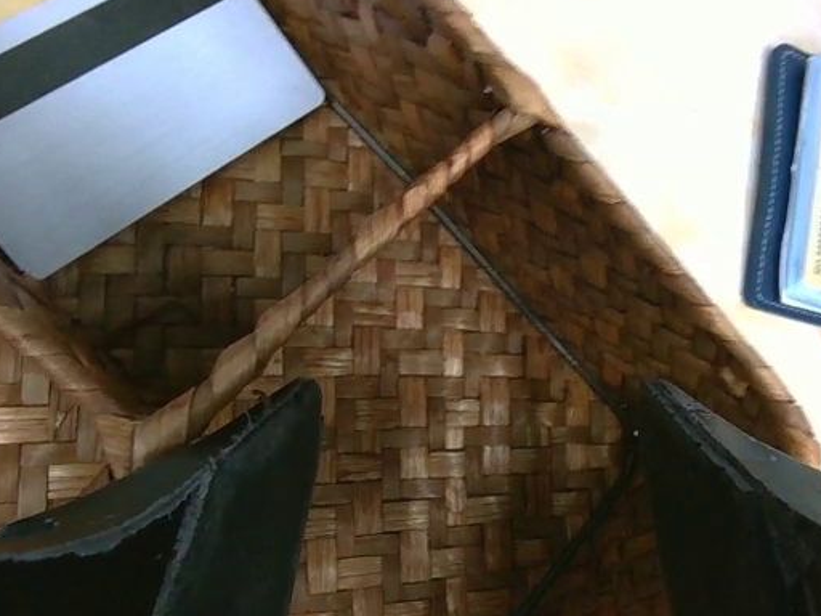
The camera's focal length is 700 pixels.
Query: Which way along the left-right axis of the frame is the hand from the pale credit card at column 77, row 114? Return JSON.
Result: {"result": "right"}
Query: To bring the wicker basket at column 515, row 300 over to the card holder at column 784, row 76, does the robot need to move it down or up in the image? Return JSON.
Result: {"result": "up"}
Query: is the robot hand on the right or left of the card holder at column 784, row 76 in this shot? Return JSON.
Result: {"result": "left"}
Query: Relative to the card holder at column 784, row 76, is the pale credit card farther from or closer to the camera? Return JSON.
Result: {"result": "closer"}
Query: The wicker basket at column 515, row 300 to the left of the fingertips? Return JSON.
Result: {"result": false}
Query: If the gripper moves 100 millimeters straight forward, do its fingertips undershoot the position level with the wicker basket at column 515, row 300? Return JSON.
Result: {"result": false}
